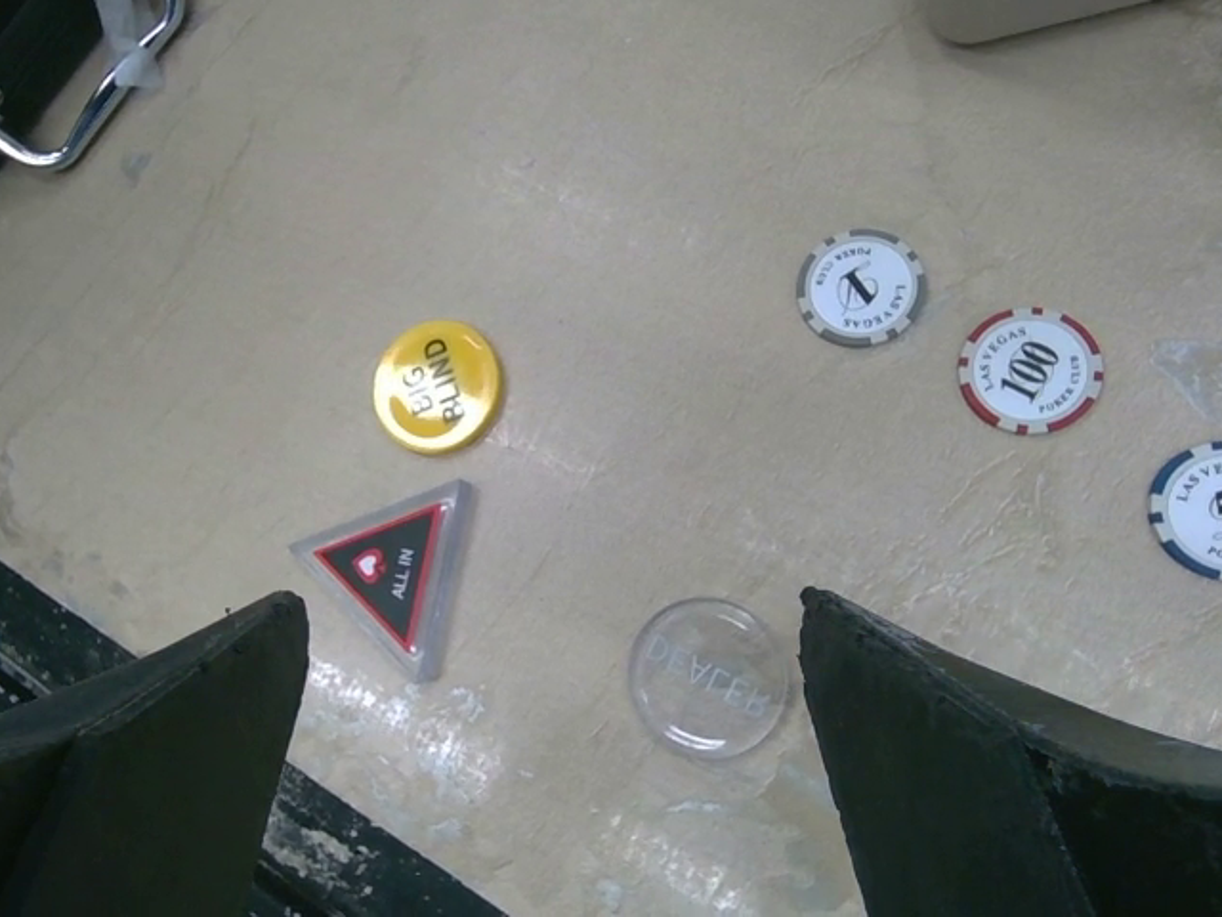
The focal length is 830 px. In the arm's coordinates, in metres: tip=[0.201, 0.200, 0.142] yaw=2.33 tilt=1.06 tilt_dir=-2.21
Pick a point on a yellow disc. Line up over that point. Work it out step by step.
Yellow disc: at (436, 388)
Where the gripper would land: (668, 636)
Error right in the picture ≈ -0.081 m
Error up in the picture ≈ 0.089 m
Picture right, in the arm's axes = (cos(yaw), sin(yaw)) = (cos(2.33), sin(2.33)) = (-0.688, 0.725)
Picture up, in the arm's axes = (-sin(yaw), cos(yaw)) = (-0.725, -0.688)
Move = error right × picture right + error up × picture up = -0.081 × (-0.688, 0.725) + 0.089 × (-0.725, -0.688) = (-0.009, -0.120) m
Target = tip + move = (0.201, 0.200) + (-0.009, -0.120) = (0.192, 0.080) m
Length of the move = √((-0.009)² + (-0.120)²) = 0.120 m
Lined up before moving (within 0.02 m)? 0.120 ≥ 0.02, so no
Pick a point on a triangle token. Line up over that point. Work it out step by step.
Triangle token: at (394, 568)
Where the gripper would land: (668, 636)
Error right in the picture ≈ -0.095 m
Error up in the picture ≈ 0.024 m
Picture right, in the arm's axes = (cos(yaw), sin(yaw)) = (cos(2.33), sin(2.33)) = (-0.688, 0.725)
Picture up, in the arm's axes = (-sin(yaw), cos(yaw)) = (-0.725, -0.688)
Move = error right × picture right + error up × picture up = -0.095 × (-0.688, 0.725) + 0.024 × (-0.725, -0.688) = (0.048, -0.085) m
Target = tip + move = (0.201, 0.200) + (0.048, -0.085) = (0.249, 0.115) m
Length of the move = √(0.048² + (-0.085)²) = 0.098 m
Lined up before moving (within 0.02 m)? 0.098 ≥ 0.02, so no
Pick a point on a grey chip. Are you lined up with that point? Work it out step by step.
Grey chip: at (860, 287)
Where the gripper would land: (668, 636)
Error right in the picture ≈ 0.067 m
Error up in the picture ≈ 0.110 m
Picture right, in the arm's axes = (cos(yaw), sin(yaw)) = (cos(2.33), sin(2.33)) = (-0.688, 0.725)
Picture up, in the arm's axes = (-sin(yaw), cos(yaw)) = (-0.725, -0.688)
Move = error right × picture right + error up × picture up = 0.067 × (-0.688, 0.725) + 0.110 × (-0.725, -0.688) = (-0.126, -0.027) m
Target = tip + move = (0.201, 0.200) + (-0.126, -0.027) = (0.075, 0.173) m
Length of the move = √((-0.126)² + (-0.027)²) = 0.129 m
Lined up (within 0.02 m)? 0.129 ≥ 0.02, so no
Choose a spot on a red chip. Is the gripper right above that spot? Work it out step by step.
Red chip: at (1032, 371)
Where the gripper would land: (668, 636)
Error right in the picture ≈ 0.115 m
Error up in the picture ≈ 0.077 m
Picture right, in the arm's axes = (cos(yaw), sin(yaw)) = (cos(2.33), sin(2.33)) = (-0.688, 0.725)
Picture up, in the arm's axes = (-sin(yaw), cos(yaw)) = (-0.725, -0.688)
Move = error right × picture right + error up × picture up = 0.115 × (-0.688, 0.725) + 0.077 × (-0.725, -0.688) = (-0.135, 0.030) m
Target = tip + move = (0.201, 0.200) + (-0.135, 0.030) = (0.066, 0.230) m
Length of the move = √((-0.135)² + 0.030²) = 0.138 m
Lined up (within 0.02 m)? 0.138 ≥ 0.02, so no
